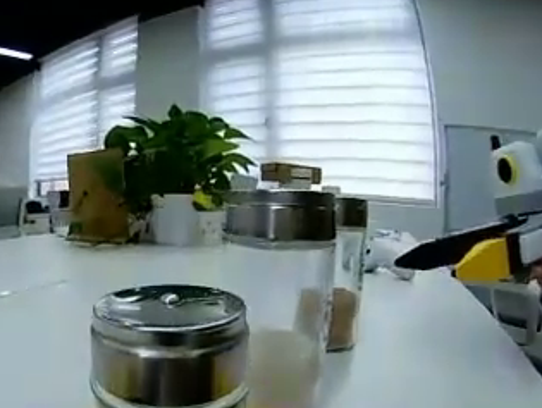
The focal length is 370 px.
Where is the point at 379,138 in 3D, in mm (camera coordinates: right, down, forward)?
(716, -431, 2264)

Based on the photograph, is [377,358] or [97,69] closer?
[377,358]

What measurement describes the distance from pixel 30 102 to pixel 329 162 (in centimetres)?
349.3

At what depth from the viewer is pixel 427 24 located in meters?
2.074

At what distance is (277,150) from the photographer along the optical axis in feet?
8.196

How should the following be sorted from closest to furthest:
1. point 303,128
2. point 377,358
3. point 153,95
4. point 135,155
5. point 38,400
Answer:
1. point 38,400
2. point 377,358
3. point 135,155
4. point 303,128
5. point 153,95

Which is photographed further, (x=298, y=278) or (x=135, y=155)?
(x=135, y=155)

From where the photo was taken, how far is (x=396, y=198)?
87.54 inches

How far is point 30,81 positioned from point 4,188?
2.412 metres

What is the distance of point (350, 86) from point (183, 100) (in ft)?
4.203

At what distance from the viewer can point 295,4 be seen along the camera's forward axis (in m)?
2.436

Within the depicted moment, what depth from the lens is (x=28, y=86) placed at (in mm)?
3530

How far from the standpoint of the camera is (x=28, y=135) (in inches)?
137.14

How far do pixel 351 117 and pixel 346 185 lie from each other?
442 millimetres

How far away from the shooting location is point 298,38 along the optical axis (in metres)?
2.437

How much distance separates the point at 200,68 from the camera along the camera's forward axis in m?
2.683

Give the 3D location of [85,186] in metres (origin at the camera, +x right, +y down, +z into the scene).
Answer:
(-0.478, -0.056, 0.857)

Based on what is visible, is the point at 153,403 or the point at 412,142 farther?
the point at 412,142

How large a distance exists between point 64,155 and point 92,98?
0.670 meters

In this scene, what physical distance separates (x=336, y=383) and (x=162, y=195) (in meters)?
0.715

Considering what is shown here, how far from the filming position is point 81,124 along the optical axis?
125.32 inches

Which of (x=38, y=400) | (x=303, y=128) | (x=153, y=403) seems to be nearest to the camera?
(x=153, y=403)

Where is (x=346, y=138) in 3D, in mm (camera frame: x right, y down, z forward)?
(510, -432, 2339)
